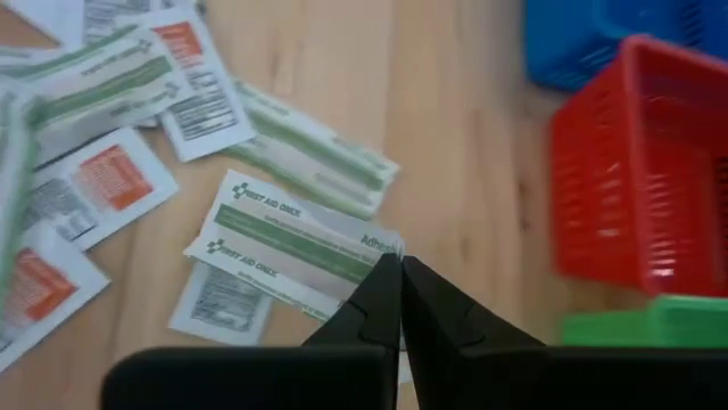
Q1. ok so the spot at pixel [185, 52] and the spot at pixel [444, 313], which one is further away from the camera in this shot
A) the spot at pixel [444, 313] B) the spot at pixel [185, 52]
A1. B) the spot at pixel [185, 52]

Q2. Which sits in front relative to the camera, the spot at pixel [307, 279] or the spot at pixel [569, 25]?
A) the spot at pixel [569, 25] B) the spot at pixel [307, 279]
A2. B) the spot at pixel [307, 279]

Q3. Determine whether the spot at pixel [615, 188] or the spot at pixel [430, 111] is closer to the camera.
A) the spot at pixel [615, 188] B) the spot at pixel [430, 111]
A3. A) the spot at pixel [615, 188]

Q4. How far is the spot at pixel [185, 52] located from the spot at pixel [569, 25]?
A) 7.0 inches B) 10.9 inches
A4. A) 7.0 inches

